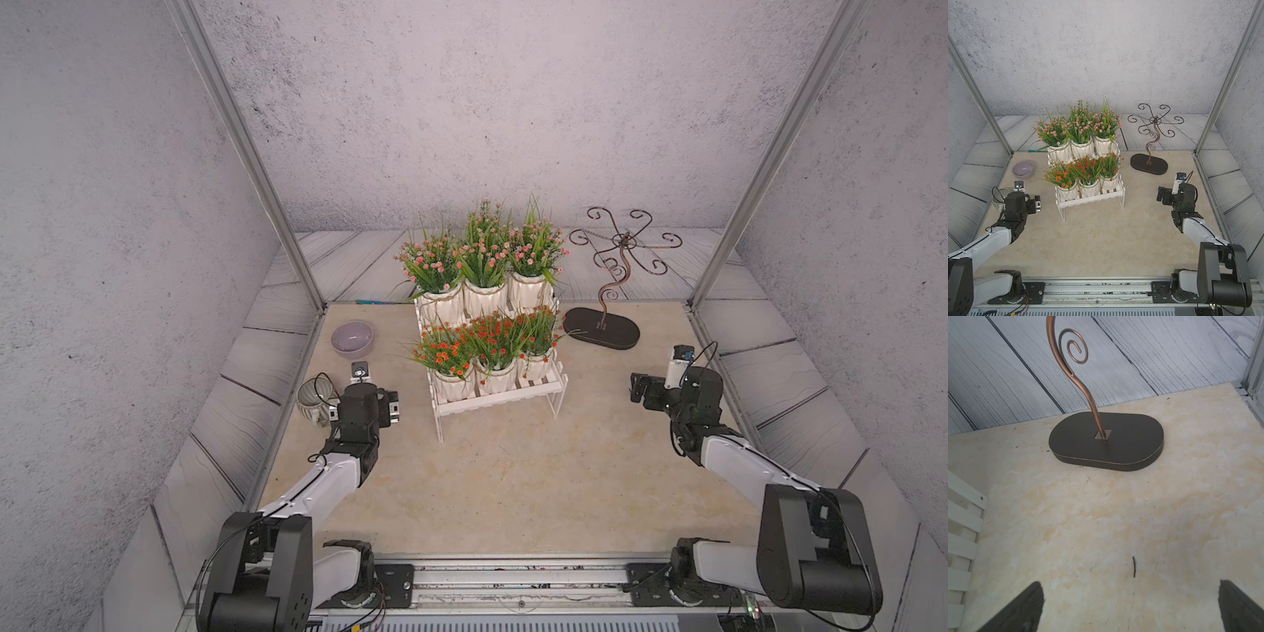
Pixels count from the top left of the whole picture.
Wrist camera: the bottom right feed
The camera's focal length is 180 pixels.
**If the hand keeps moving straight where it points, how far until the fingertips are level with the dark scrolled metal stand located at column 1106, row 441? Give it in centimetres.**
23.1cm

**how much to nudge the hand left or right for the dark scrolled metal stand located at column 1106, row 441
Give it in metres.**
left: 0.047m

